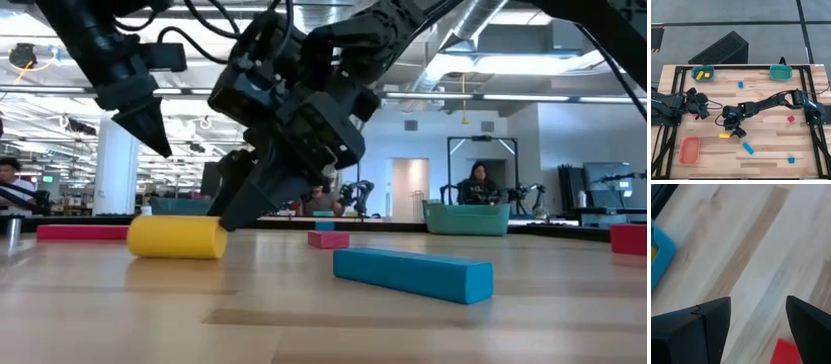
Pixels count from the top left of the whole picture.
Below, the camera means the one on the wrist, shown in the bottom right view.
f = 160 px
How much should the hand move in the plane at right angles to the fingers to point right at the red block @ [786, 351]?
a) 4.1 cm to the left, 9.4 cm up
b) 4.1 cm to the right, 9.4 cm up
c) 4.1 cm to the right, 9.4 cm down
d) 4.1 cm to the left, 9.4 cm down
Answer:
c
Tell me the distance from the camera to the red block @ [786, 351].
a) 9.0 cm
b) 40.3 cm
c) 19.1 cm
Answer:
c
